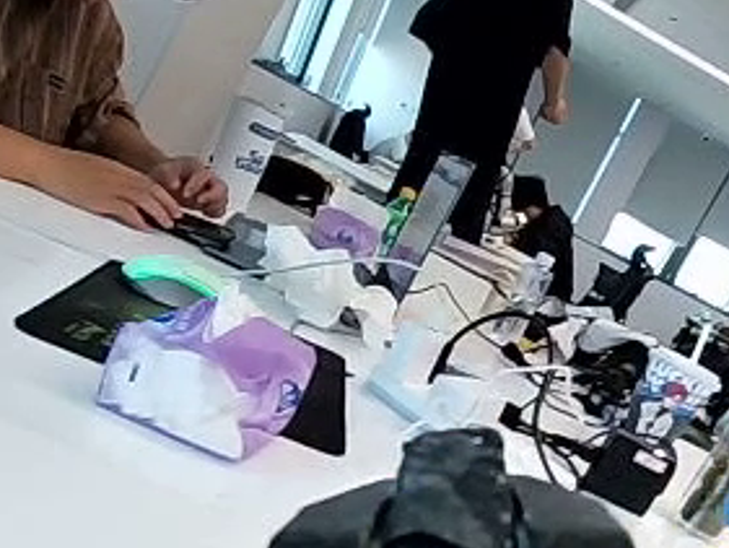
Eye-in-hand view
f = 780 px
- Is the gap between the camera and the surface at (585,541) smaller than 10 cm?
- yes
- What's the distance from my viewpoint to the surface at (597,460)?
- 76.9 cm
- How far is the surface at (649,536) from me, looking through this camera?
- 71.1 cm
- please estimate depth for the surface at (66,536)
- 35.3 cm
